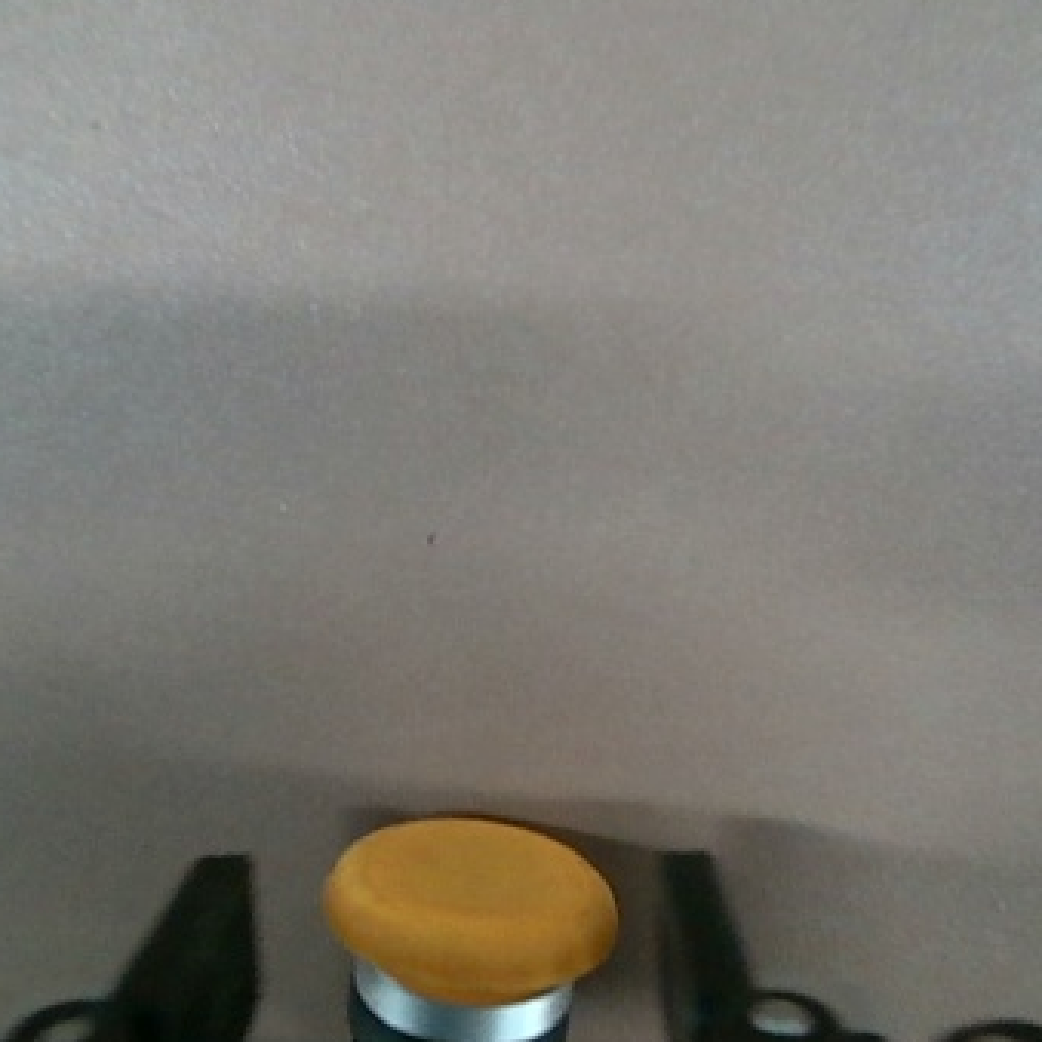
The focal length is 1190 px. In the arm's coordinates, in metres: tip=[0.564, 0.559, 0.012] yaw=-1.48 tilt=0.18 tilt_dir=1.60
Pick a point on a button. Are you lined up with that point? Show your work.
Button: at (465, 935)
Spot straight below the gripper: (454, 907)
Gap right in the picture ≈ 0.007 m
Gap up in the picture ≈ 0.007 m (measured parallel to the ground, though from here the point appears below the landing spot)
Picture right, in the arm's axes = (cos(yaw), sin(yaw)) = (cos(-1.48), sin(-1.48)) = (0.091, -0.996)
Picture up, in the arm's axes = (-sin(yaw), cos(yaw)) = (0.996, 0.091)
Move = gap right * picture right + gap up * picture up = 0.007 * (0.091, -0.996) + 0.007 * (0.996, 0.091) = (0.008, -0.006) m
New position = tip + move = (0.564, 0.559) + (0.008, -0.006) = (0.572, 0.553) m
Length of the move = sqrt(0.008^2 + (-0.006)^2) = 0.010 m
Lined up (within 0.02 m)? 0.010 < 0.02, so yes
